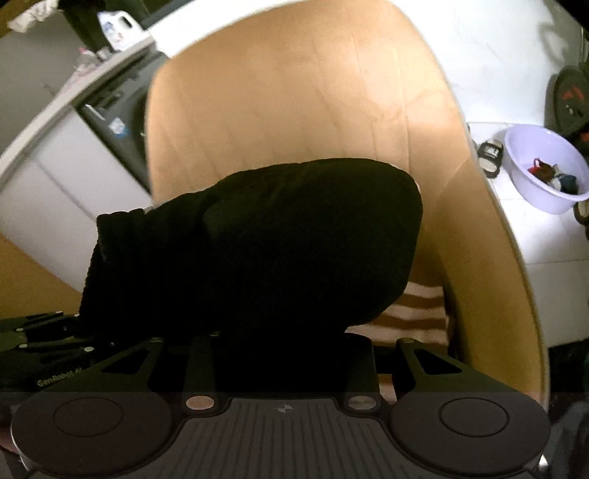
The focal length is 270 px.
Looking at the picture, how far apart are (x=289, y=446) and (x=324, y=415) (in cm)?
1.2

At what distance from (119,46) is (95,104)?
2.062 ft

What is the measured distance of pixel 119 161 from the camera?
1.018 m

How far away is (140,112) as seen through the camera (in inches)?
42.01

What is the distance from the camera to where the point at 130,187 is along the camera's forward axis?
1.067 meters

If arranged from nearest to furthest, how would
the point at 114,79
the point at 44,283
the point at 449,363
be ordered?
the point at 449,363
the point at 44,283
the point at 114,79

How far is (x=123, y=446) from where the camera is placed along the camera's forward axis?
1.49 inches

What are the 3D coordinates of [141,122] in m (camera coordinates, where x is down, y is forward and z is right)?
(-0.637, 1.076, -0.659)

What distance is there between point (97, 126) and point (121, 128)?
121 millimetres

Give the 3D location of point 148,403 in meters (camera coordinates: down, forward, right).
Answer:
(0.033, 0.052, -0.031)

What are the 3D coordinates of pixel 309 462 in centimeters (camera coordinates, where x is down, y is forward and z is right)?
(3.7, 4.0, 0.5)

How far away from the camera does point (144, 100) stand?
107.8 centimetres

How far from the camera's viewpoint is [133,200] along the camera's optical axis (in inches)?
42.68

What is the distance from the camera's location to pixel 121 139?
100.6 cm

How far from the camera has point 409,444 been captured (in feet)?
0.135

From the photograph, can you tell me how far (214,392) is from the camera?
0.200 feet

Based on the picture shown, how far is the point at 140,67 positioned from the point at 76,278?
108.7 cm

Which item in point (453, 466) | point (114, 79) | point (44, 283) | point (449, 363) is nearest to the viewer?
point (453, 466)

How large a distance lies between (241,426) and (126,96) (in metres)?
1.431

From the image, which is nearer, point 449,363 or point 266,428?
point 266,428

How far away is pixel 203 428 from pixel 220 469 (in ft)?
0.037

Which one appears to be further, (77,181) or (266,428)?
(77,181)

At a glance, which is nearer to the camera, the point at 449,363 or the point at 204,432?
the point at 204,432
